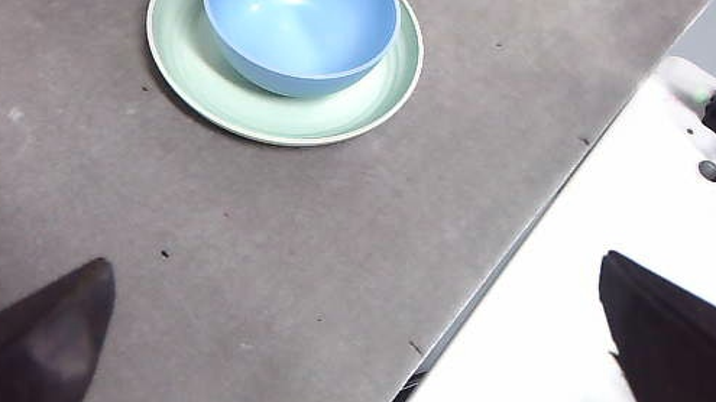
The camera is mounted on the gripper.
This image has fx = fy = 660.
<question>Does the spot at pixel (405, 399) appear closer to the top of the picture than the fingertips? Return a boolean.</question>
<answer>false</answer>
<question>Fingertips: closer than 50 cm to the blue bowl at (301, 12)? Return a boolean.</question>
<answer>true</answer>
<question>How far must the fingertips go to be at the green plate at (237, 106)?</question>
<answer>34.0 cm</answer>
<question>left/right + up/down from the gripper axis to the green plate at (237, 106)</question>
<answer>8.4 cm left; 8.1 cm down</answer>
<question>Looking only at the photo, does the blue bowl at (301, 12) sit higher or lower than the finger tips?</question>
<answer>higher</answer>
